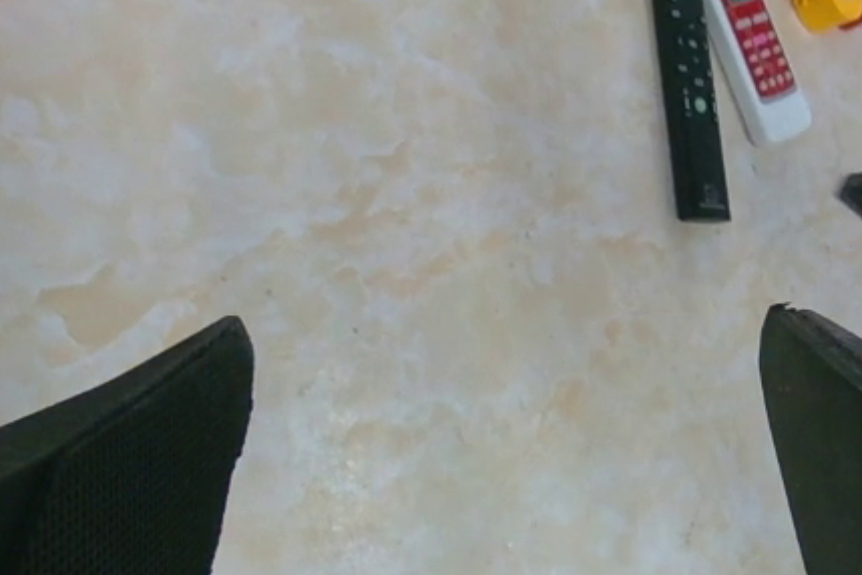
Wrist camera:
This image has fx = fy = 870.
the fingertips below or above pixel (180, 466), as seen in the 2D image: Above
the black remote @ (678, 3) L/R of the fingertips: Right
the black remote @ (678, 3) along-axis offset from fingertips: 37.7 cm
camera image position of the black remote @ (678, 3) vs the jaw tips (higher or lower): Higher
